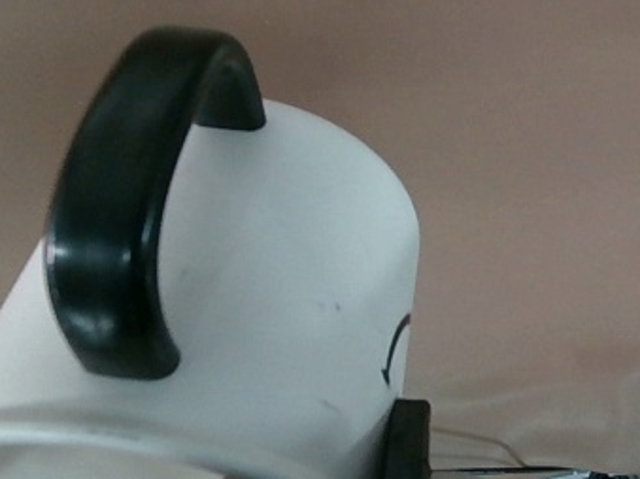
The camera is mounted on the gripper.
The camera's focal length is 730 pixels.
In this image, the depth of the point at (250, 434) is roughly 13 centimetres.
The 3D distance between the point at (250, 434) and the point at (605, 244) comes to 57 centimetres.
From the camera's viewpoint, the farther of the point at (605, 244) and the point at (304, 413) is the point at (605, 244).
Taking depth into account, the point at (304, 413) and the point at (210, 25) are 39 centimetres apart.
